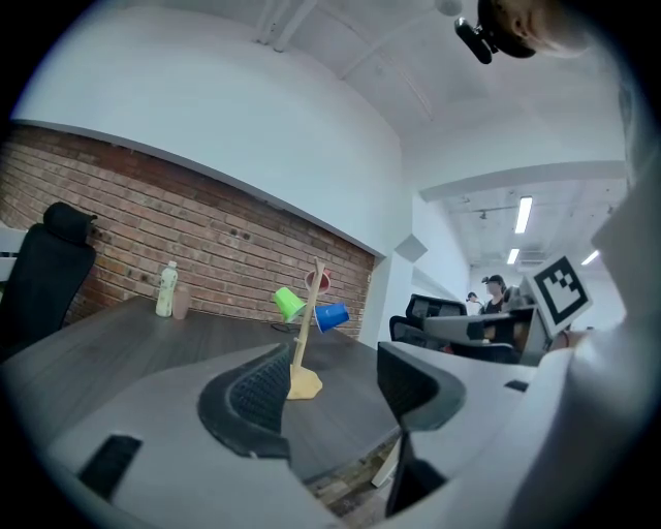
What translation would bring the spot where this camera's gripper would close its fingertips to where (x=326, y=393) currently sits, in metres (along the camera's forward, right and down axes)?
(0.240, -0.023, 0.290)

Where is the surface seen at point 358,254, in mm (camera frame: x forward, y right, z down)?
(1323, 227, -93)

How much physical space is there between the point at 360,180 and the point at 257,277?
1.037 metres

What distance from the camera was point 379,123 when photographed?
1377 millimetres

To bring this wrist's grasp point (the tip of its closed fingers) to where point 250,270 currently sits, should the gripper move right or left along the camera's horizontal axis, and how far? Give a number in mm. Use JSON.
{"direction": "left", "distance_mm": 466}

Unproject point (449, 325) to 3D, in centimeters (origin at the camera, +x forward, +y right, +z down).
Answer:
(13.1, 11.9, 6.2)

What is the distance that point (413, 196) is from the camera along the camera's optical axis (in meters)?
1.264

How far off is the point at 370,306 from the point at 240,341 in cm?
107.1

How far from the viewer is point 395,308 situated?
1.313m

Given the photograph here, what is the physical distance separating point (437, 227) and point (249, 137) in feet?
8.800

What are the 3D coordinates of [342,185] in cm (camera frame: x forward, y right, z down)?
(102.4, 6.9, -56.4)

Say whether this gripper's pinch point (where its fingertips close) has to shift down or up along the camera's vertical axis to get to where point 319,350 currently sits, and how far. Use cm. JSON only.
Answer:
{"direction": "down", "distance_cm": 32.7}

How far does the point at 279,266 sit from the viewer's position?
0.913 metres

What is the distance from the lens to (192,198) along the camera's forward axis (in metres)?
0.611

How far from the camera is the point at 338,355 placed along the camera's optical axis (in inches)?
24.82

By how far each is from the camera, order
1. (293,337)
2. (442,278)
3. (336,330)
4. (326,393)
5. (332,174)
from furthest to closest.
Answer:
(442,278), (336,330), (332,174), (293,337), (326,393)

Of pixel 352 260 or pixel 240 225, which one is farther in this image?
pixel 352 260

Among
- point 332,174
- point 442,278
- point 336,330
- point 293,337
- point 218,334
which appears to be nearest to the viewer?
point 218,334

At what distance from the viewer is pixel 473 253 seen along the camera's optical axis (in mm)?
3859

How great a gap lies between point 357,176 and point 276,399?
4.355 feet

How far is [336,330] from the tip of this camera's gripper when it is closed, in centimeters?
105.2

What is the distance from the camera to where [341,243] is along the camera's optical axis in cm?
120.5

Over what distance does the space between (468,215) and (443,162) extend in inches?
85.26

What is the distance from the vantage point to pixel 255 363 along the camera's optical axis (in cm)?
6.0

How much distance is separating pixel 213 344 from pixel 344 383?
44.5 centimetres

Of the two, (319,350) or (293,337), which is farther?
(293,337)

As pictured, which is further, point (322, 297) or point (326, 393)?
point (322, 297)
